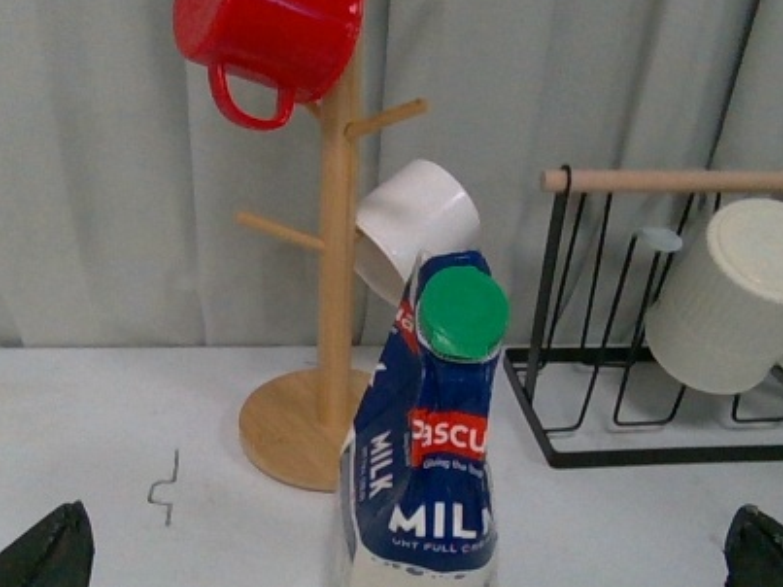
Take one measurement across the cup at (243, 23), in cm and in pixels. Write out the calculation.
Real size: about 8.8 cm
Opposite edges: (174, 1), (348, 57)
Apparent size = sqrt((348 - 174)^2 + (57 - 1)^2) = 183 px
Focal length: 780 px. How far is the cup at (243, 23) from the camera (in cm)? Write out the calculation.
Distance from the camera = focal length * real size / apparent size = 780 * 8.8 / 183 = 37.5 cm
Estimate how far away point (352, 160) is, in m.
0.424
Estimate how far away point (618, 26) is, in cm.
49.2
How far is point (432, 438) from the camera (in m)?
0.265
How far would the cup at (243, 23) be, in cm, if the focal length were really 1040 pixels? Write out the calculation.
Distance from the camera = focal length * real size / apparent size = 1040 * 8.8 / 183 = 50.0 cm
